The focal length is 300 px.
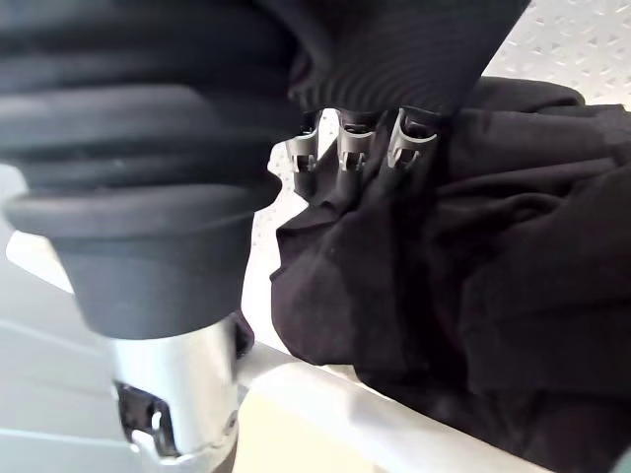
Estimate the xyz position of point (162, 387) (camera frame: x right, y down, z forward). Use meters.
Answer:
(-0.032, 0.031, 0.065)

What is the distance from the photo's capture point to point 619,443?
0.312 ft

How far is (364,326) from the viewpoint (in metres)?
0.170

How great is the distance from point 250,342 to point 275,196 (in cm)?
4.6

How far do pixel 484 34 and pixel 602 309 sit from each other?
0.420ft

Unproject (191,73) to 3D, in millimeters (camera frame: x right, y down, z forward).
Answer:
(-16, -23, 40)

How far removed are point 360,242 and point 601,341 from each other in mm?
109

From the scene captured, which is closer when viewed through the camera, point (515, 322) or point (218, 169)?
point (218, 169)

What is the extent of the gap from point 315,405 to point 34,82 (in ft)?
0.330

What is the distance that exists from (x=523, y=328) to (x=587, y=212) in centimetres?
6.1

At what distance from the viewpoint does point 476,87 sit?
167 mm

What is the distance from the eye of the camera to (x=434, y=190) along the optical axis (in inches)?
6.03

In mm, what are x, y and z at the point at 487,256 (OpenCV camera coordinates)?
(89, 4, 148)

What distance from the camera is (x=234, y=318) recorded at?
2.64 inches

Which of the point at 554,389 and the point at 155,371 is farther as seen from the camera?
the point at 554,389

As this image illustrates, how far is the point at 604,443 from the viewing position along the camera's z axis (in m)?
0.100

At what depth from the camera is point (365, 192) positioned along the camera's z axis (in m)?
0.155

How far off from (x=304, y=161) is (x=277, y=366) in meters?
0.084

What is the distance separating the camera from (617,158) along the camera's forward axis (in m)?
0.134

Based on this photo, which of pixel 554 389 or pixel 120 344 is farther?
pixel 554 389

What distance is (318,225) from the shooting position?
0.181m
